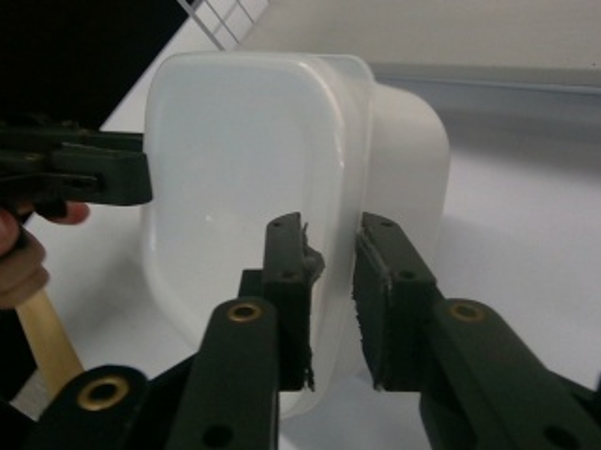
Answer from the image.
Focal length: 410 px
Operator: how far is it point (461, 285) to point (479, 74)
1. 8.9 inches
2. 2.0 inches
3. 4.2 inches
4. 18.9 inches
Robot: 3
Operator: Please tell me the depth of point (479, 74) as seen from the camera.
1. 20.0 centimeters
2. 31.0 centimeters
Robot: 1
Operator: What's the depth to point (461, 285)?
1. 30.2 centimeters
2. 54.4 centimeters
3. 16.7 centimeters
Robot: 3
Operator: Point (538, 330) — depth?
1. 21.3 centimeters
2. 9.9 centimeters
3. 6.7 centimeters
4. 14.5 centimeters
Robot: 4
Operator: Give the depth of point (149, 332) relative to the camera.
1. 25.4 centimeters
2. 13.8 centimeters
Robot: 1
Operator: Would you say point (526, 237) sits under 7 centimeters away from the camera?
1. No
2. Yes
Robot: 1
